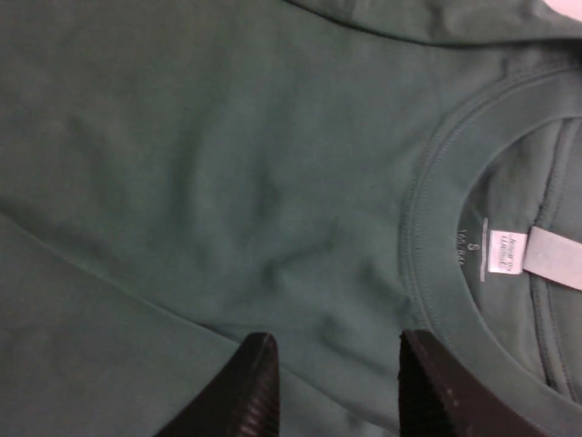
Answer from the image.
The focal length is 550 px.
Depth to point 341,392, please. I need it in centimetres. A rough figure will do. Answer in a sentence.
In camera coordinates, point 341,392 has a depth of 26 centimetres.
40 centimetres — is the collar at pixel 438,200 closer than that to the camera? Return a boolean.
true
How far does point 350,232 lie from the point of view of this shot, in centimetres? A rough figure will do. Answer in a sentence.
The range from the camera to point 350,232 is 26 centimetres.
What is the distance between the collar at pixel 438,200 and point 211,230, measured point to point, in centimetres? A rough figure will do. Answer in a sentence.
The actual distance between the collar at pixel 438,200 and point 211,230 is close to 11 centimetres.
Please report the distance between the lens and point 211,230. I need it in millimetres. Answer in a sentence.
Looking through the camera, point 211,230 is about 260 millimetres away.
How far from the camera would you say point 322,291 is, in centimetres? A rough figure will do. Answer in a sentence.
The z-distance from the camera to point 322,291 is 26 centimetres.
